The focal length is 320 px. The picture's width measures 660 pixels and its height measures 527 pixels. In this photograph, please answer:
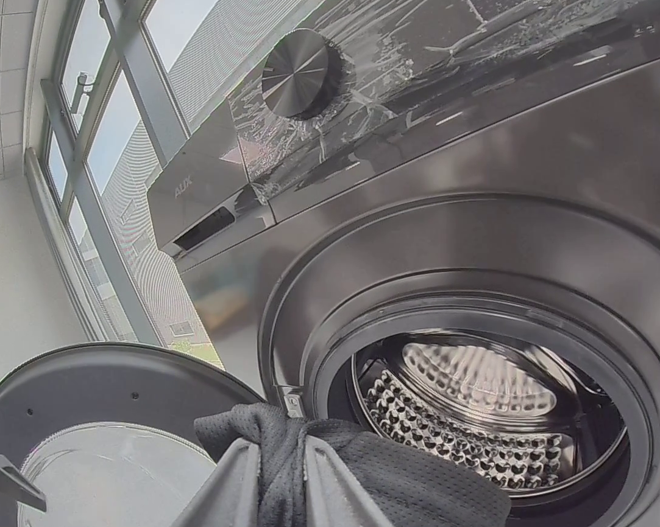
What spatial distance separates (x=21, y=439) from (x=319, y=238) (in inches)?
15.56

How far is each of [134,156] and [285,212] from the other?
1825 millimetres

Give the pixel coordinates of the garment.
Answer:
[442, 504]

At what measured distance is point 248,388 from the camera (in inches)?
13.33

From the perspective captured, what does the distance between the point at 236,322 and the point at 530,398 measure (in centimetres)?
49.4

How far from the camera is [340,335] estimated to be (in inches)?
10.71

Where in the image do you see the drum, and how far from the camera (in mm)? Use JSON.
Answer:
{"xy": [492, 406], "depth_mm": 487}

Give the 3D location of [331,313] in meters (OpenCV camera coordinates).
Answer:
(0.002, 0.043, 0.272)

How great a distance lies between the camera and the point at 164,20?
3.652 feet

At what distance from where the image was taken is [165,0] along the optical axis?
3.490 ft

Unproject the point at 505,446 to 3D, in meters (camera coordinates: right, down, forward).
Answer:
(0.276, 0.272, 0.418)

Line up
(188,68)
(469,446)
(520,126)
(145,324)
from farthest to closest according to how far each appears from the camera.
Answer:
(145,324)
(188,68)
(469,446)
(520,126)

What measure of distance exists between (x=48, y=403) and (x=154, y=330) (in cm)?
235.0

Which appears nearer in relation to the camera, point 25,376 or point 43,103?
point 25,376

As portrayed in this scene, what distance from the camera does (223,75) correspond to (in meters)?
1.055

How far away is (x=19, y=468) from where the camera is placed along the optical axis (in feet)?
0.696

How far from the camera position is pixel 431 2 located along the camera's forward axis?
5.48 inches

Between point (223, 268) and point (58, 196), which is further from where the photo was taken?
point (58, 196)

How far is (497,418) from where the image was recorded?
468mm
